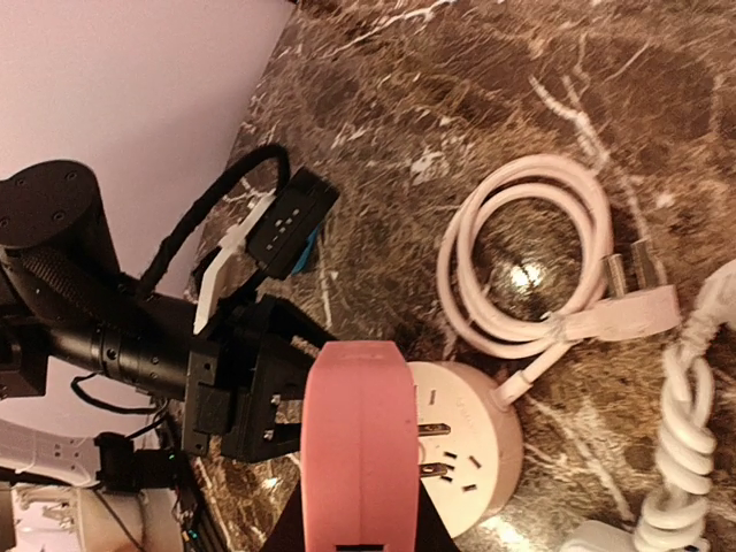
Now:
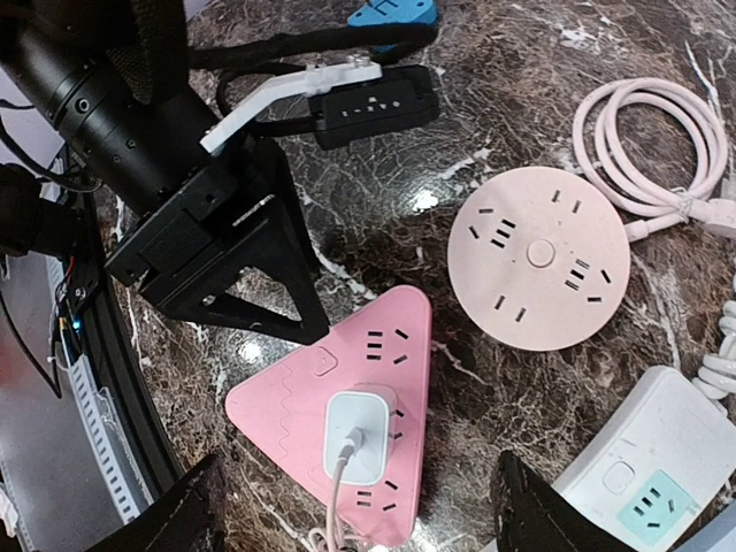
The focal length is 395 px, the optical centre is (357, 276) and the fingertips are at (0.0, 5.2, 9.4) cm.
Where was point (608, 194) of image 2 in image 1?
[487, 350]
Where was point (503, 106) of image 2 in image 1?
[383, 290]
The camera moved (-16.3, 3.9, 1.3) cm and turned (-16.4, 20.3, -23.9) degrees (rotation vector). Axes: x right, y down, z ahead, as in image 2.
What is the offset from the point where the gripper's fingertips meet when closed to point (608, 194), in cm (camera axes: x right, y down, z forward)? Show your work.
In image 1: (487, 350)
Lens distortion: too large to triangulate
Estimated depth ≈ 19.9 cm
Right of the camera ≈ 15.0 cm
Down from the camera ≈ -4.9 cm
From the fingertips = (right, down, depth) - fingertips = (15.0, -4.9, 19.9) - (0.0, 5.2, 9.4) = (15.0, -10.1, 10.5) cm
If I closed now, would that point be between the fingertips? no
